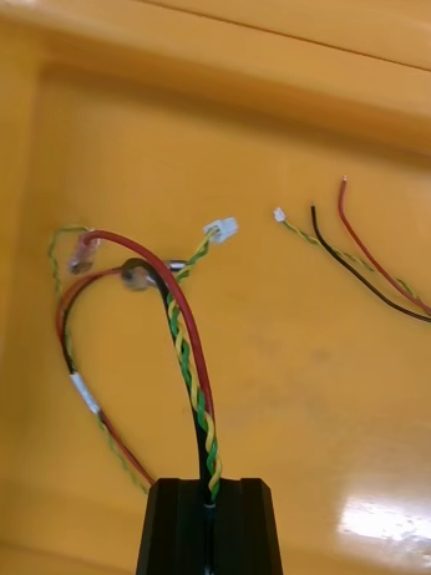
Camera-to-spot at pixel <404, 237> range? 9 inches
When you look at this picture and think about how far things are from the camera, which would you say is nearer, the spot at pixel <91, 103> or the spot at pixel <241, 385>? the spot at pixel <91, 103>
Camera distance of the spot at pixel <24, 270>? 10 inches
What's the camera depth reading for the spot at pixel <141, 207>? 9 inches
